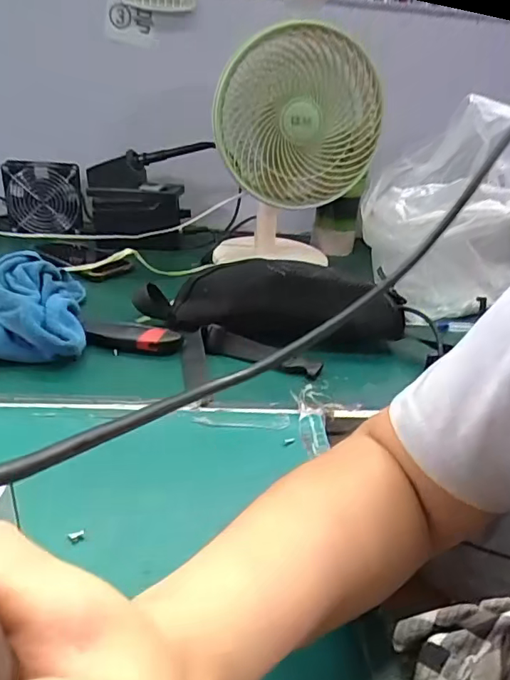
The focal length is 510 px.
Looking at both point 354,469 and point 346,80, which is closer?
point 354,469

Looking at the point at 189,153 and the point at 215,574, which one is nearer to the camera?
the point at 215,574

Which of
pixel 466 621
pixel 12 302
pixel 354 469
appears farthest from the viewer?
pixel 12 302

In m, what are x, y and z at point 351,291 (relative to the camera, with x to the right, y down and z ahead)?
(0.118, -0.059, 0.619)

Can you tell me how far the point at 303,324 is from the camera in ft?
2.05

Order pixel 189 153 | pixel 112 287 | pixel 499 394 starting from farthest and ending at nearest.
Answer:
pixel 189 153 > pixel 112 287 > pixel 499 394

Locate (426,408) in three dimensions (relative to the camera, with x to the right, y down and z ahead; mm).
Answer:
(96, 38, 284)

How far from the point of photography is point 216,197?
0.99 meters

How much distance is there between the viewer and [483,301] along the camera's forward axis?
2.375 ft

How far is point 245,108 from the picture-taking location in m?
0.66

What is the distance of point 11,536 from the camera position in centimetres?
12.4

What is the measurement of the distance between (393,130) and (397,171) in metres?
0.09

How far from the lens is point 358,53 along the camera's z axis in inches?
25.55

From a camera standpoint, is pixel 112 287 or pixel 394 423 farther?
pixel 112 287

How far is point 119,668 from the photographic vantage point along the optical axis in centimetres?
11.2

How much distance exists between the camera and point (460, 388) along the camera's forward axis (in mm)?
276

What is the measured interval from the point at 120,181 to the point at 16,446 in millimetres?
580

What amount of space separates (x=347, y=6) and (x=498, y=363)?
1.875 ft

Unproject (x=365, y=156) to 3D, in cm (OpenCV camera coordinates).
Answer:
(15.5, -25.6, 70.9)

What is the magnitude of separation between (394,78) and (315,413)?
0.45 metres

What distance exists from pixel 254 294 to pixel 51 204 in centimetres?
51.8

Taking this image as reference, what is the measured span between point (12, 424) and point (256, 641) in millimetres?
339

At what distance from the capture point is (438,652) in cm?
44.4
